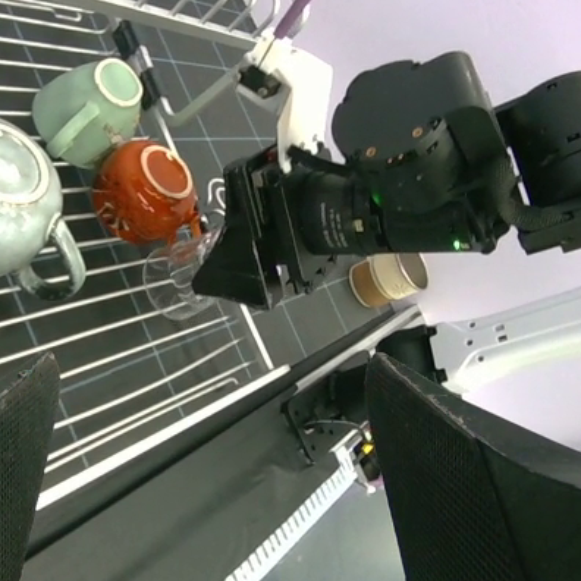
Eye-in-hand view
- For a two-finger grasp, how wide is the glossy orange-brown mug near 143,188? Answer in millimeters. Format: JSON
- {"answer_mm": 84}
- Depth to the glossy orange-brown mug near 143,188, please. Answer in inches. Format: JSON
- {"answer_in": 17.5}
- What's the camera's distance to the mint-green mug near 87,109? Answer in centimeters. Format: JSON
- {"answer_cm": 44.2}
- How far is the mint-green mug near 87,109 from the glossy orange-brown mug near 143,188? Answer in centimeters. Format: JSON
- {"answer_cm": 7.4}
